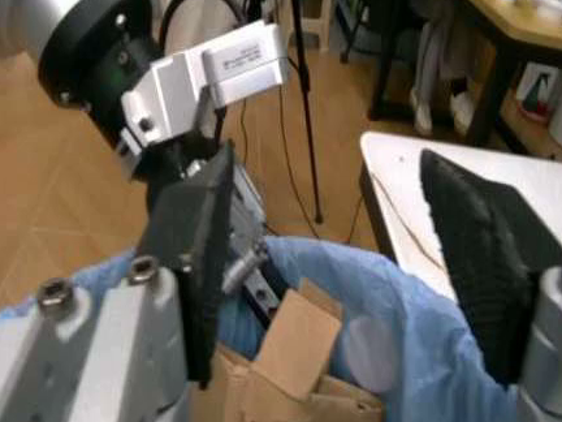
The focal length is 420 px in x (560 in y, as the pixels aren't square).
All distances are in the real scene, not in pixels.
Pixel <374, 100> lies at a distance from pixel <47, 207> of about 5 feet.
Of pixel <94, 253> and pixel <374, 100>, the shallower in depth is pixel <94, 253>.
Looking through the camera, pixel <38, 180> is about 5 feet away.
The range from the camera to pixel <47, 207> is 5 feet.
